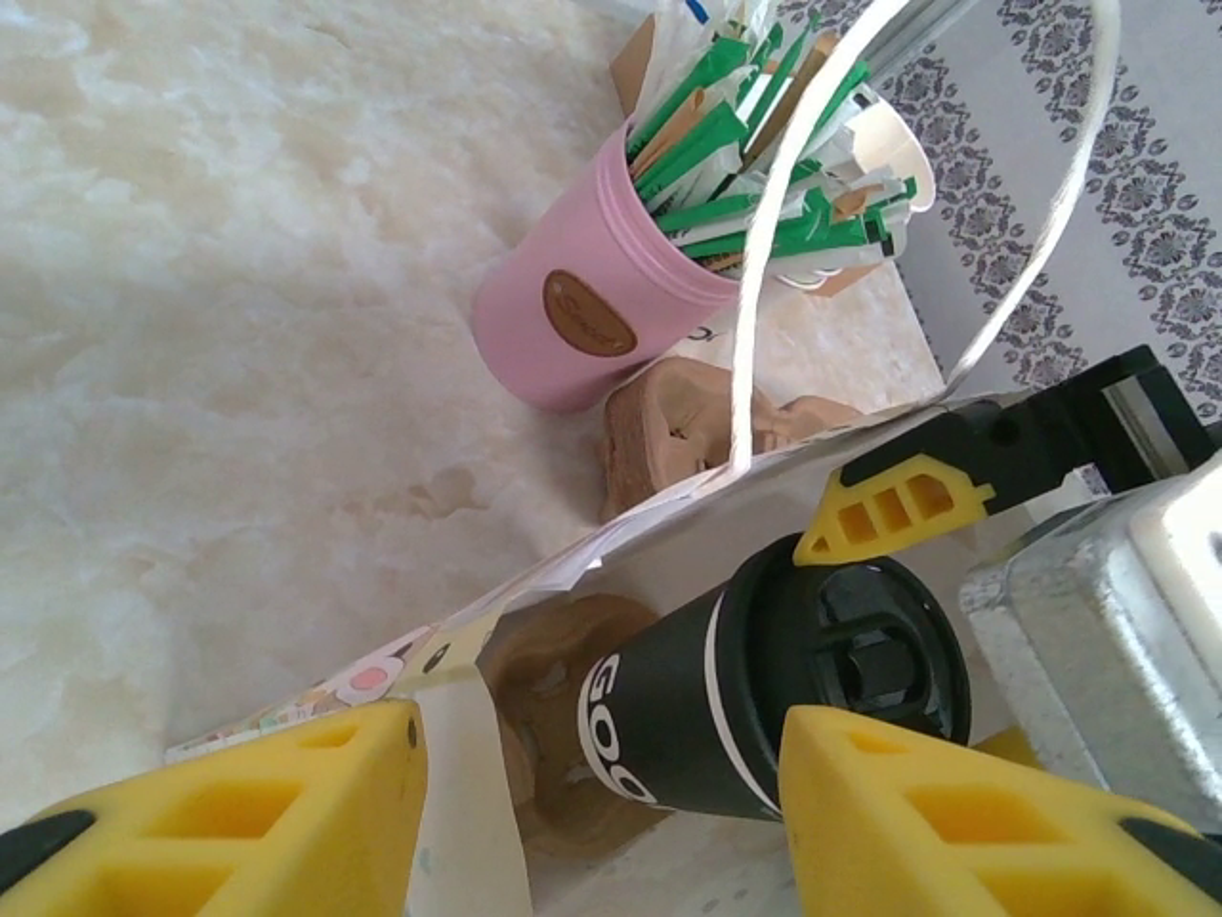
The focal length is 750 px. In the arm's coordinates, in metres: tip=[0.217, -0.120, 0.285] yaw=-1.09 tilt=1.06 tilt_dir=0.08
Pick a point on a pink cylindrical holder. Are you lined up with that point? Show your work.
Pink cylindrical holder: pixel (596, 295)
Spot straight below the gripper: (509, 756)
Gap right in the image ≈ 0.109 m
Gap up in the image ≈ 0.234 m
Image right, in the arm's axes = (cos(yaw), sin(yaw)) = (cos(-1.09), sin(-1.09)) = (0.462, -0.887)
Image up, in the arm's axes = (-sin(yaw), cos(yaw)) = (0.887, 0.462)
Move = gap right · image right + gap up · image up = 0.109 · (0.462, -0.887) + 0.234 · (0.887, 0.462) = (0.258, 0.011) m
Goal = tip + move = (0.217, -0.120) + (0.258, 0.011) = (0.475, -0.109) m
Distance to move = √(0.258² + 0.011²) = 0.258 m
Lined up (within 0.02 m)? 0.258 ≥ 0.02, so no
